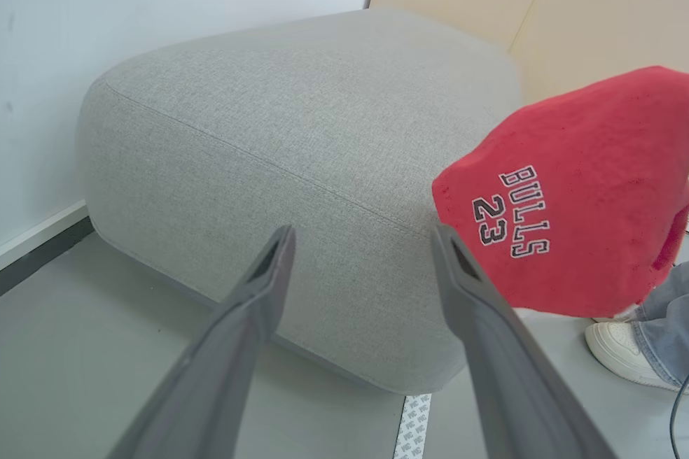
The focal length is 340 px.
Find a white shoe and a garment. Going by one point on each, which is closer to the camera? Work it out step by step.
White shoe: at (625, 350), depth: about 65.2 cm
Garment: at (576, 189), depth: about 21.2 cm
Depths: 21.2 < 65.2
Closer to the camera: garment
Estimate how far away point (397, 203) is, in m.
0.35
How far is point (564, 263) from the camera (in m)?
0.22
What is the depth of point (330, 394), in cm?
51.2
